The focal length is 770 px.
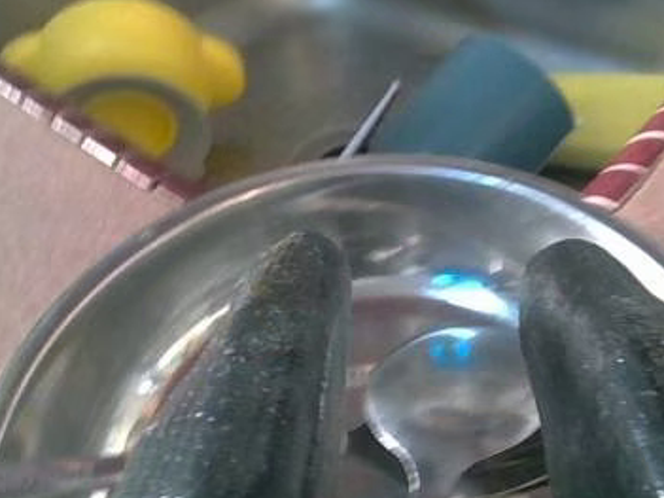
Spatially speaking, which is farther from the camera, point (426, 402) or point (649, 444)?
point (426, 402)

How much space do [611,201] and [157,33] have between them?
30.5 cm

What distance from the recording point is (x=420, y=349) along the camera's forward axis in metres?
0.16

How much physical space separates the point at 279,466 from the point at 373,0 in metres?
0.54

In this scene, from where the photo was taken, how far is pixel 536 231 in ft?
0.54

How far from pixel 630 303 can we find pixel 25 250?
19.0cm

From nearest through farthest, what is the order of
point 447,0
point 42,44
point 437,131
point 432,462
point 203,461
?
1. point 203,461
2. point 432,462
3. point 437,131
4. point 42,44
5. point 447,0

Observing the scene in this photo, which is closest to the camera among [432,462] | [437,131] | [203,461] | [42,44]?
[203,461]

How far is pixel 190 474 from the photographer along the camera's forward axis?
0.06 metres

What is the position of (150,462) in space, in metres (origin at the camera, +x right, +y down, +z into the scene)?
(-0.015, 0.017, 0.063)

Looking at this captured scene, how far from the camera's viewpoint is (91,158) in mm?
253

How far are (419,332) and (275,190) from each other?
4.4 centimetres

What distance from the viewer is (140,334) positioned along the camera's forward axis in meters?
0.16

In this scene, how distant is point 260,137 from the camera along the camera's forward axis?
0.51 metres

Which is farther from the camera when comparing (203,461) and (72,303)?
(72,303)

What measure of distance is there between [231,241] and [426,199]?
4.5 cm

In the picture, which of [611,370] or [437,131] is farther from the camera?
[437,131]

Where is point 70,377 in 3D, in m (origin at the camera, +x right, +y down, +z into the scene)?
(-0.050, 0.025, 0.152)

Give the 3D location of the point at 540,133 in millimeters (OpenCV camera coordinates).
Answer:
(104, -58, 372)

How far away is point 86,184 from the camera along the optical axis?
24.3 centimetres

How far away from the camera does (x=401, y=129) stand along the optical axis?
393mm

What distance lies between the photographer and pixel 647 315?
76 millimetres

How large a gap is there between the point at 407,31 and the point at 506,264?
0.41 m
